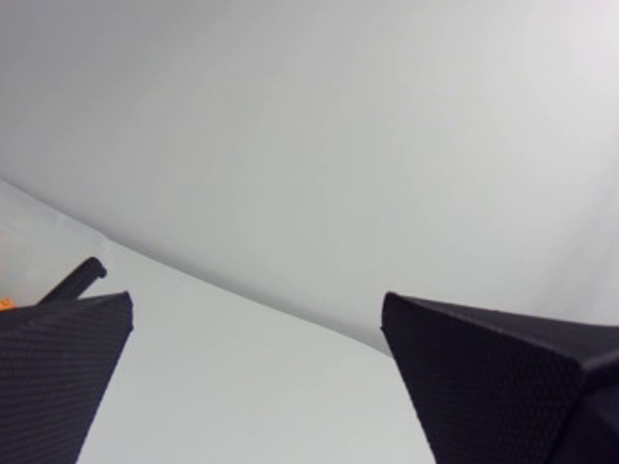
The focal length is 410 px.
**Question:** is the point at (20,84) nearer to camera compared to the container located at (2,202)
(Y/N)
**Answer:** N.

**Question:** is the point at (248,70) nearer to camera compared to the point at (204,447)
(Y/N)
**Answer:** N.

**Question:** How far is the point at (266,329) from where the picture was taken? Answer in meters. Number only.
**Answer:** 0.620

